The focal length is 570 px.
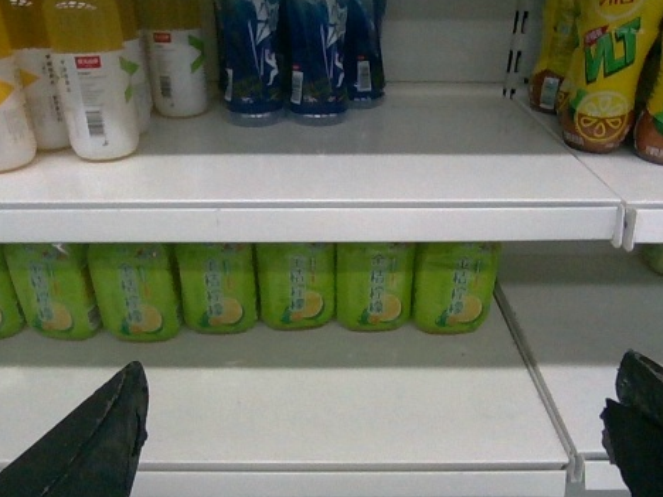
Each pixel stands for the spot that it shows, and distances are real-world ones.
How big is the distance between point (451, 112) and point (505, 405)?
36.3cm

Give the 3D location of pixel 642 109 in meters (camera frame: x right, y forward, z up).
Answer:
(0.316, 0.576, 0.142)

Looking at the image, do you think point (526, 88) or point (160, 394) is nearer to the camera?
point (160, 394)

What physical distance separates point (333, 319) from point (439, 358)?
15.0cm

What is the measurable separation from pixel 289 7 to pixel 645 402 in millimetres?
604

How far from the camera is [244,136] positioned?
62.8 cm

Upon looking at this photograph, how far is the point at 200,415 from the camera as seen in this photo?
0.626 m

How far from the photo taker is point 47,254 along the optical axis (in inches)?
25.98

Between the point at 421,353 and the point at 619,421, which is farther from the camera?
the point at 421,353

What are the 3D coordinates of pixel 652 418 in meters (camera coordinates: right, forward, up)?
(0.050, 0.088, -0.026)

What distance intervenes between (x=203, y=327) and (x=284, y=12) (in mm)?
396

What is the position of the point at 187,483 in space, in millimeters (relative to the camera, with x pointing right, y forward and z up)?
(-147, 574, -240)

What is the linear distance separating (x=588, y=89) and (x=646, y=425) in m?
0.563

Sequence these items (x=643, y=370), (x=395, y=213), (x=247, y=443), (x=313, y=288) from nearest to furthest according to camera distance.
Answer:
(x=643, y=370) → (x=395, y=213) → (x=247, y=443) → (x=313, y=288)

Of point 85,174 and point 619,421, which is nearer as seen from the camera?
point 619,421

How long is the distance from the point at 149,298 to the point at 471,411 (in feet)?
1.318

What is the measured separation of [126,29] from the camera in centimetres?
53.6

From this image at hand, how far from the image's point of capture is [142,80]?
0.577 meters

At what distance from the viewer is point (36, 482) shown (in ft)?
0.229

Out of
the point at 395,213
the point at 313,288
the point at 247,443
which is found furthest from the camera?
the point at 313,288

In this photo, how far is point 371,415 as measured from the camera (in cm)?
63.1

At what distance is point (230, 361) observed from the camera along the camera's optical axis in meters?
0.700

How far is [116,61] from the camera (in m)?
0.523
